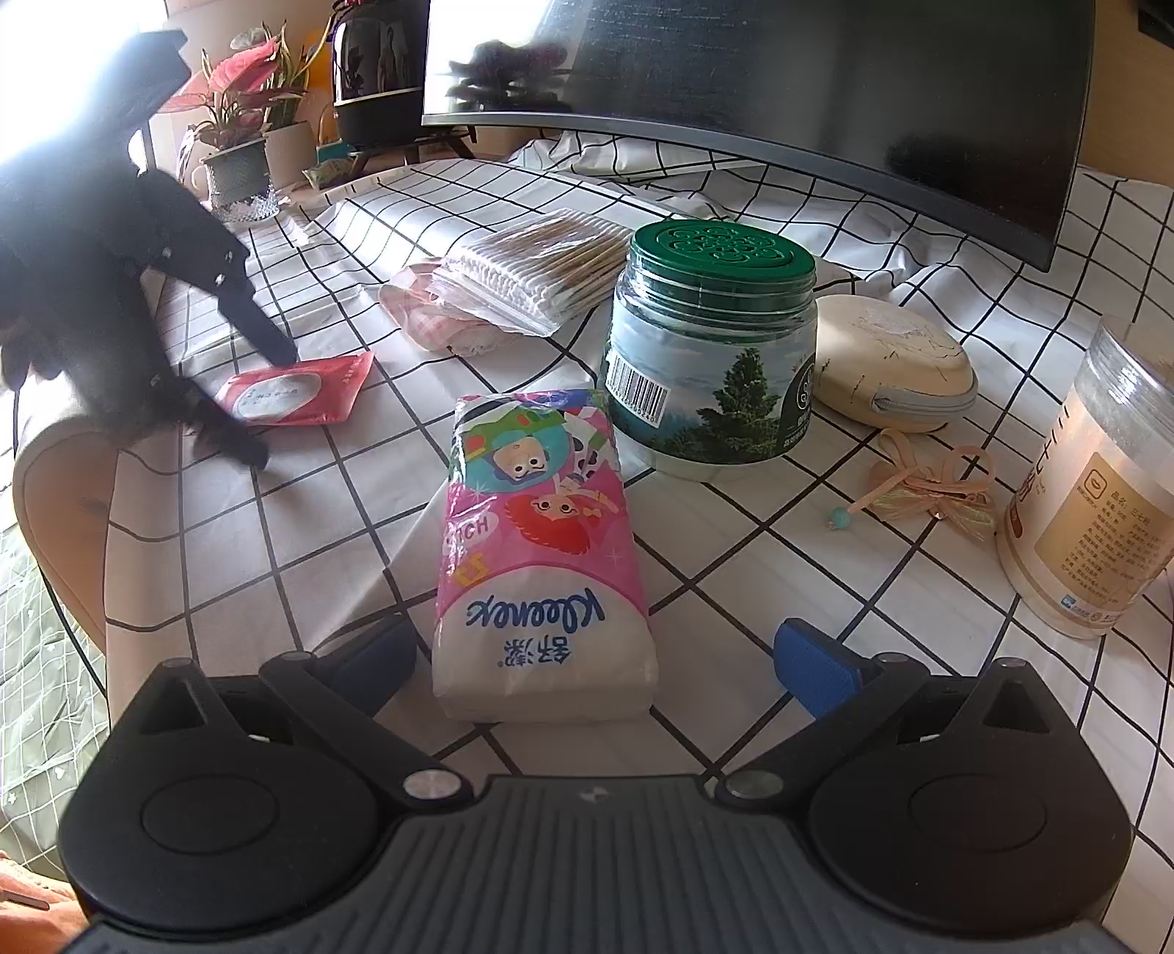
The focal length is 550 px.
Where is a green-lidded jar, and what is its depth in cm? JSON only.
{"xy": [712, 344], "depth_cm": 15.8}
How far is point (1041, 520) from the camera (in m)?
0.145
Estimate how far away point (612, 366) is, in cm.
19.0
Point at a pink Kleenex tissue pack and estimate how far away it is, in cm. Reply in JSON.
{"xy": [543, 557], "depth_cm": 13.8}
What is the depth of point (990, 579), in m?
0.160
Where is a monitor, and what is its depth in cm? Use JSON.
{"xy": [806, 74], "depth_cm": 25.2}
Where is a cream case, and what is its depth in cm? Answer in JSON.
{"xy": [891, 362], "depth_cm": 20.3}
